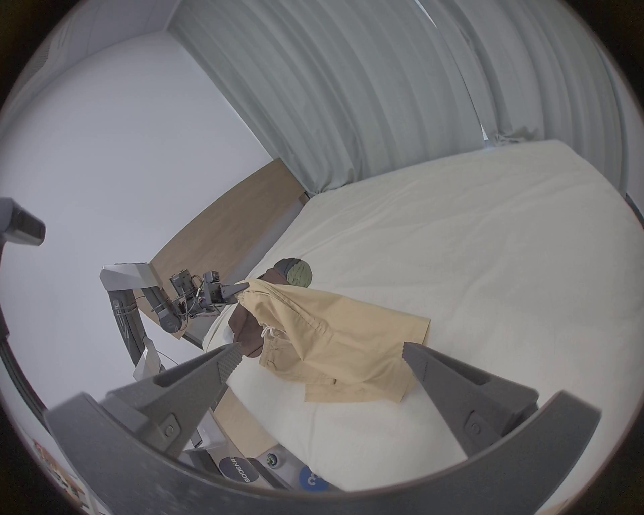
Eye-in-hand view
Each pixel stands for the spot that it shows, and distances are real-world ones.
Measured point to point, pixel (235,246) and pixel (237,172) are 23.5 inches apart.
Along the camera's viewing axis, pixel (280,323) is 15.6 inches out.
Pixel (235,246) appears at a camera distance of 41.9 inches.
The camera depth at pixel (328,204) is 47.2 inches.
